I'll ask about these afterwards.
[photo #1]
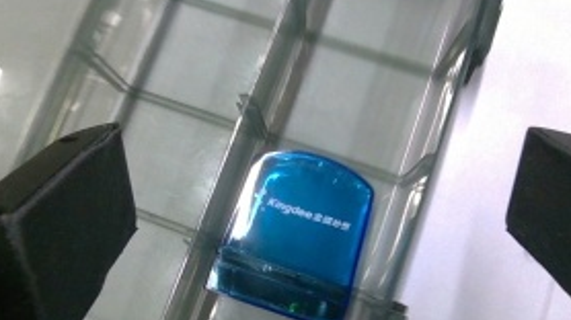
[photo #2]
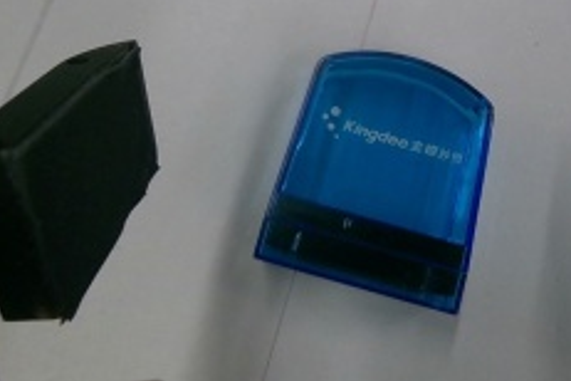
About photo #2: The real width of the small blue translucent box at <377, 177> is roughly 1.9 inches.
